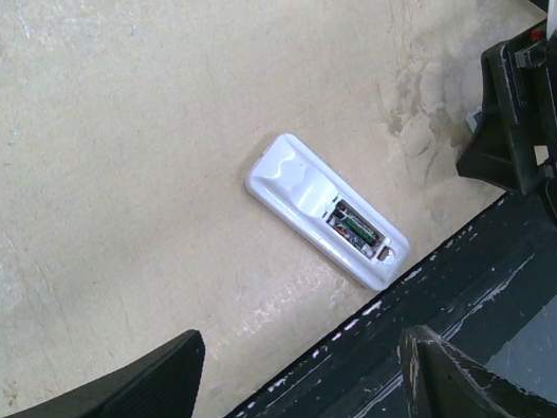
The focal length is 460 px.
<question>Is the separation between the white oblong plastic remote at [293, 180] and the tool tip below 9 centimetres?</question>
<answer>no</answer>
